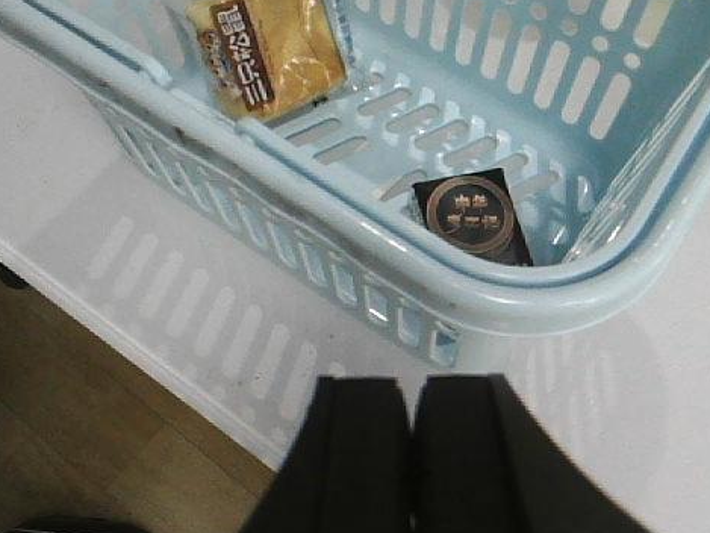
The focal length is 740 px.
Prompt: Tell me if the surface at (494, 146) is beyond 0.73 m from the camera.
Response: No.

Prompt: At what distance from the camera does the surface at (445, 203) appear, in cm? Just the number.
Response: 40.6

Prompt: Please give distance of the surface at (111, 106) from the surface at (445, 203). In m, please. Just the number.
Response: 0.193

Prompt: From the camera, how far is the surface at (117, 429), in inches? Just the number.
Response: 45.8

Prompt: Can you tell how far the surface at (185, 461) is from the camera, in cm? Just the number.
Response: 114.4

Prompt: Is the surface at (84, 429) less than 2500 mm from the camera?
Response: Yes.

